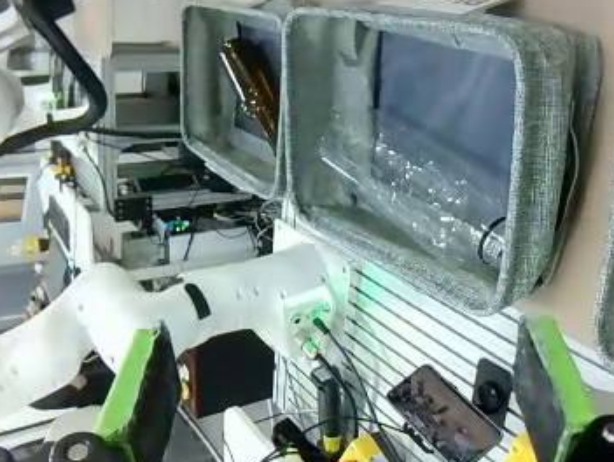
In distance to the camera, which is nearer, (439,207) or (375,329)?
(439,207)

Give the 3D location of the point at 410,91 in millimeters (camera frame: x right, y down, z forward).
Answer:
(102, -137, 612)

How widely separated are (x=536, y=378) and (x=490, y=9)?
45.6 cm

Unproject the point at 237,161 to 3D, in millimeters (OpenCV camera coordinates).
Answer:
(-94, -91, 839)

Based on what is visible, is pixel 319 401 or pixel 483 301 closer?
pixel 483 301

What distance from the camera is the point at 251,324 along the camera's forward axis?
102.8 centimetres

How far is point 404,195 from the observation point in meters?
0.64

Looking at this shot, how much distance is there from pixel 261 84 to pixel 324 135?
0.19 metres

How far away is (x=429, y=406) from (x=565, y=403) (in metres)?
0.67

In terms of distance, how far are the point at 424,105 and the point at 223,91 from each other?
40.6cm

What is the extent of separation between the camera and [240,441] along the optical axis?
1215 millimetres

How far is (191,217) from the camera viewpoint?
8.693 feet

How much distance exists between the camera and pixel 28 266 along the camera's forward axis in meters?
5.48

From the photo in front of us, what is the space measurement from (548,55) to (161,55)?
2.33 metres

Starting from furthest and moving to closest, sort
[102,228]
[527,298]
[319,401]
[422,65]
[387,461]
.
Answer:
1. [102,228]
2. [319,401]
3. [387,461]
4. [422,65]
5. [527,298]

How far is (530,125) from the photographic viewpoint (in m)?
0.41

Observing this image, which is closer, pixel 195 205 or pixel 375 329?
pixel 375 329

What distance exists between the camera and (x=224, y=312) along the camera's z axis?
3.268 ft

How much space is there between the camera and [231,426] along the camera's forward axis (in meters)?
1.24

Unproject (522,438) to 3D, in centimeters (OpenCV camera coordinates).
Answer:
(24.4, 24.3, 67.9)

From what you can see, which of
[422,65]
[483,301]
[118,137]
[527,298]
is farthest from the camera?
[118,137]

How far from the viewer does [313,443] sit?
1.19m

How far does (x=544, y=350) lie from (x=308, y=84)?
54.4 centimetres
